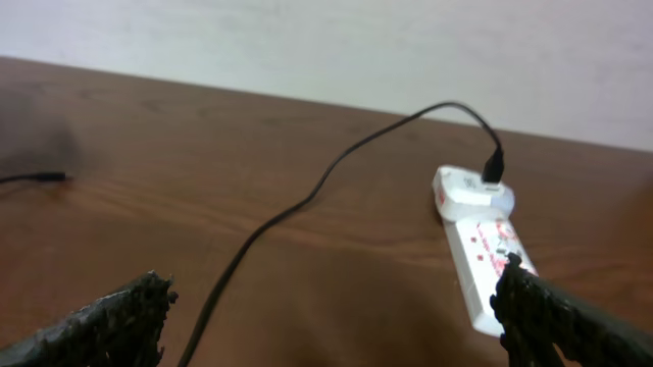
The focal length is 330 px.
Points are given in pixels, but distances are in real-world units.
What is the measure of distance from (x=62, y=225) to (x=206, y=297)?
166 mm

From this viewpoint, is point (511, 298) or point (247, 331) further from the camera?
point (247, 331)

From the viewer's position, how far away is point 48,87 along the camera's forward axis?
0.543 metres

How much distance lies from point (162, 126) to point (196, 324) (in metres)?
0.326

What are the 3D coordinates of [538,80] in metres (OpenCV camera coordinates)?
(0.353, -0.167, 0.538)

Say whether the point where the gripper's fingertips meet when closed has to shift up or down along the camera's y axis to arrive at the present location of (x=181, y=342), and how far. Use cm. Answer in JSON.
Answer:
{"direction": "down", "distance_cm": 7.7}

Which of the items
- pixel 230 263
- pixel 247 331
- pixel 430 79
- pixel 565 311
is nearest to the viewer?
pixel 565 311

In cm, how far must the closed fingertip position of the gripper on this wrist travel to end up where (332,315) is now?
17.5

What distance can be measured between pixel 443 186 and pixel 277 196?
176 mm

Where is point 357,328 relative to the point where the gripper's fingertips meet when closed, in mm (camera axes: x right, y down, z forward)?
(26, 76, 154)

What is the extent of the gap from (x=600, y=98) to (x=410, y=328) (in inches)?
21.57

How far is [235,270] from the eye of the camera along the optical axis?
28.2 cm

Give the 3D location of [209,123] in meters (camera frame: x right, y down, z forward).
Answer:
(-0.169, -0.087, 0.493)

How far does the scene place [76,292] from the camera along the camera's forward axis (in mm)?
253

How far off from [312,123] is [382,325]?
13.44 inches

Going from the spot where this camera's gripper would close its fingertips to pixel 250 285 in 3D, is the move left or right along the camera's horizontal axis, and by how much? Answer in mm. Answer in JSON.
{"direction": "left", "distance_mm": 59}

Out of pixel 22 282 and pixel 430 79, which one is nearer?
pixel 22 282

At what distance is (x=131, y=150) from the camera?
0.416m

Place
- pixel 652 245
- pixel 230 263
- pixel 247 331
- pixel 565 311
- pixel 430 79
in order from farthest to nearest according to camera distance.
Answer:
pixel 430 79 > pixel 652 245 > pixel 230 263 > pixel 247 331 > pixel 565 311

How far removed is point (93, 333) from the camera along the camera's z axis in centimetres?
6.7

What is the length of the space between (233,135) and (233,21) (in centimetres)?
20.8

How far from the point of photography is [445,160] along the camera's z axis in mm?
468

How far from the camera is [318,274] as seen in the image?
0.941 feet

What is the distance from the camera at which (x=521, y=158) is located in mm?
491

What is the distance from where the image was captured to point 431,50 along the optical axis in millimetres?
532

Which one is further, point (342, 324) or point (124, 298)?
point (342, 324)

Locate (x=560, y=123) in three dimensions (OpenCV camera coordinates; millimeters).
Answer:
(415, -102, 574)
